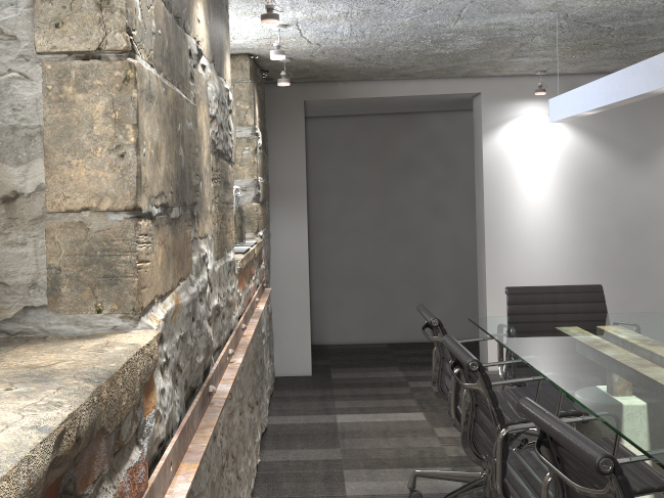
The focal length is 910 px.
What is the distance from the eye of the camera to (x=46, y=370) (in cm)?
126

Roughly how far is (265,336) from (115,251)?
12.7 ft

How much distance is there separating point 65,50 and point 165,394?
0.66 m

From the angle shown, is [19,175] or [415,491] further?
[415,491]

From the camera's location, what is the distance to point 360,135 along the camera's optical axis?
7.96m

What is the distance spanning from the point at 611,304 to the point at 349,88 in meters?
2.47

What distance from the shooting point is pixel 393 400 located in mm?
5831

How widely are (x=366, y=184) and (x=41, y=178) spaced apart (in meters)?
6.48

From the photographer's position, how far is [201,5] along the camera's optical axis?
8.56 ft

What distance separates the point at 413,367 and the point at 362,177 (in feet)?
6.21

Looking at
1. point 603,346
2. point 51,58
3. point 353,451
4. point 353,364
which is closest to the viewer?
point 51,58

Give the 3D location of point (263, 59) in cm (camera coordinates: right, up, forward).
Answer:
(-42, 115, 546)

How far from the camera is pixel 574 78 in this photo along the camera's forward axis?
6614 millimetres

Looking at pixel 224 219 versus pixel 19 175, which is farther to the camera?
pixel 224 219

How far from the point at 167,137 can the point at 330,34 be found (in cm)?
293

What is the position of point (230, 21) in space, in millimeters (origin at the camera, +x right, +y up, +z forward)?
(-481, 1080, 4257)

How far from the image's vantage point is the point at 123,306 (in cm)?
159

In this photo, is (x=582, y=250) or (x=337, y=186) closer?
(x=582, y=250)

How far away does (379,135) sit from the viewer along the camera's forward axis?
7.96m

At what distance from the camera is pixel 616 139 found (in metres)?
6.64

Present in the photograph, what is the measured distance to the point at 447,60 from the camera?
226 inches

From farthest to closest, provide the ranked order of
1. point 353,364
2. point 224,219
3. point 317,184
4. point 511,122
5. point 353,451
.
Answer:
point 317,184 > point 353,364 > point 511,122 > point 353,451 > point 224,219

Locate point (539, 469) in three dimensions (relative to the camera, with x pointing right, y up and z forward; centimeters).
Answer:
(64, -69, 288)
